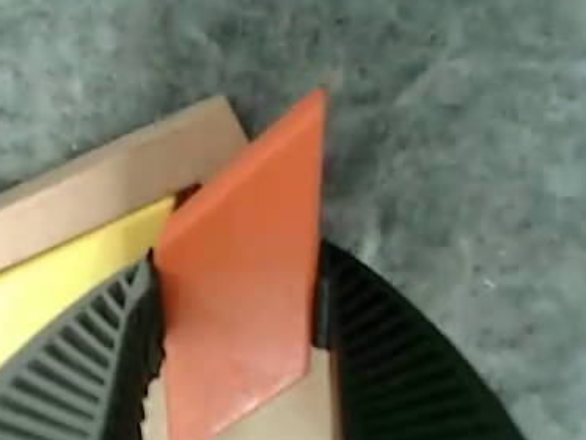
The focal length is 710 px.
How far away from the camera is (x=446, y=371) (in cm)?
9.7

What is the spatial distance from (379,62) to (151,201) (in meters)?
0.04

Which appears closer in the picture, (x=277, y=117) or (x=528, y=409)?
(x=277, y=117)

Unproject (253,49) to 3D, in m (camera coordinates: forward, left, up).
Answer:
(0.117, 0.007, 0.028)

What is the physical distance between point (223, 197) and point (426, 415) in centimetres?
4.4

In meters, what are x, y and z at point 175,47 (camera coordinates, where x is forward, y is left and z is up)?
(0.115, 0.019, 0.028)

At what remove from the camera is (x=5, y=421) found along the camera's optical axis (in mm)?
86

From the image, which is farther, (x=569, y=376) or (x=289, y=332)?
(x=569, y=376)

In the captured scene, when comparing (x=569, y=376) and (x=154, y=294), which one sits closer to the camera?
(x=154, y=294)

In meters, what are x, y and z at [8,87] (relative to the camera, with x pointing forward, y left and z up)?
(0.114, 0.047, 0.022)

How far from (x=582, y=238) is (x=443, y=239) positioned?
0.087 feet

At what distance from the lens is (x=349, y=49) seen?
0.12 m

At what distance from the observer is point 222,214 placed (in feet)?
0.36

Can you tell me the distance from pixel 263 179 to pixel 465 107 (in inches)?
1.61

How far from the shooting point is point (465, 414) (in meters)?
0.09

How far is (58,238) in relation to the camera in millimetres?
118

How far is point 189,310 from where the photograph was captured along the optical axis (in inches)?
4.74

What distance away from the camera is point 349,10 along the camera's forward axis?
0.12m

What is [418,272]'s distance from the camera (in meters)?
0.14

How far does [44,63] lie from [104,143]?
0.054ft

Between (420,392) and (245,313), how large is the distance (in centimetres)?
3.7
